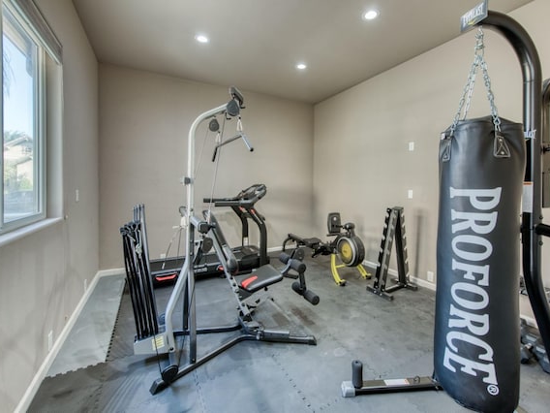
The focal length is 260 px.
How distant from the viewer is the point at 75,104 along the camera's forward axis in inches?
108

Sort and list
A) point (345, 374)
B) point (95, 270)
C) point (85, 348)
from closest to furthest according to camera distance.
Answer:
point (345, 374), point (85, 348), point (95, 270)

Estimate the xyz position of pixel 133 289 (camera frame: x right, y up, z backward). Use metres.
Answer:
(-1.02, -0.60, -1.97)

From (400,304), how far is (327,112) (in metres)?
3.72

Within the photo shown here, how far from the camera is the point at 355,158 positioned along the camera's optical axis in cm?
447

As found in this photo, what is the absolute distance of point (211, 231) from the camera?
6.79ft

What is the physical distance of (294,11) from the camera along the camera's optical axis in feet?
8.40

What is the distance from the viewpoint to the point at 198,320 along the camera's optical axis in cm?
269

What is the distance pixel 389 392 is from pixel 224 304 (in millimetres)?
1907

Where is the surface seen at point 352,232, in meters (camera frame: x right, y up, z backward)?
(1.07, -0.35, -3.53)

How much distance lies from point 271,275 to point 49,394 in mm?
1595

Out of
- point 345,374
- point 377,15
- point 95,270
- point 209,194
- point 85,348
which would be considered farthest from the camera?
point 209,194

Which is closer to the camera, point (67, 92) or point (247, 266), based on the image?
point (67, 92)

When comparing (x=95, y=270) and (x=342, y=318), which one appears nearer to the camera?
(x=342, y=318)

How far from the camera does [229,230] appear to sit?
15.6ft

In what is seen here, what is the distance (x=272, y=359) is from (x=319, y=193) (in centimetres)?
380

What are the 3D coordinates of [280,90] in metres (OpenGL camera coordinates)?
(0.12, 2.09, -4.79)

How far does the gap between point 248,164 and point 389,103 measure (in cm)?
255

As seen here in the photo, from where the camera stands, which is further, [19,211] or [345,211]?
[345,211]

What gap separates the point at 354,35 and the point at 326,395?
3429 mm

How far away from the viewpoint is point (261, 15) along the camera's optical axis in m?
2.66

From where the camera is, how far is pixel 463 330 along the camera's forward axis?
1.03 m

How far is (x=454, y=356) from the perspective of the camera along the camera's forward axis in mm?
1061
